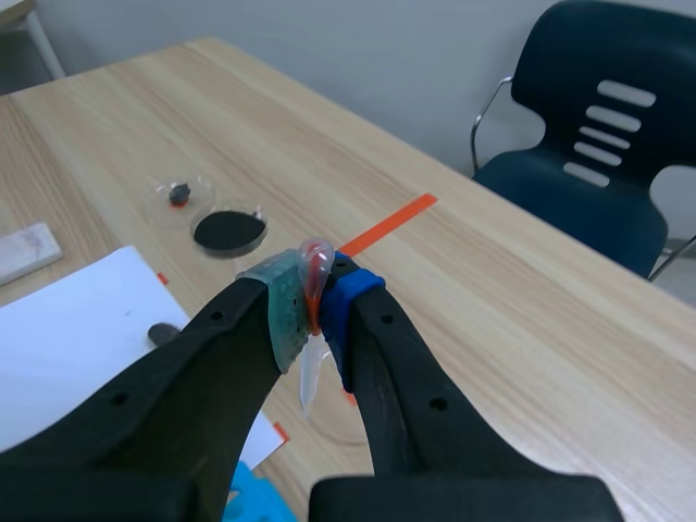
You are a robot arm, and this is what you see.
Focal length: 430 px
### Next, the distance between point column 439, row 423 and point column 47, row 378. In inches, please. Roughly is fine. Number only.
17

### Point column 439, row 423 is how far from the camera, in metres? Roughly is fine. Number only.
0.06

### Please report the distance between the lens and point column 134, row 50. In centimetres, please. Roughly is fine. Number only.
115

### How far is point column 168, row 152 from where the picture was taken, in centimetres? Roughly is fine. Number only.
61

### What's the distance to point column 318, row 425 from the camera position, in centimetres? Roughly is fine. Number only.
35

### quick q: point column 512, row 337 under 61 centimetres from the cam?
yes

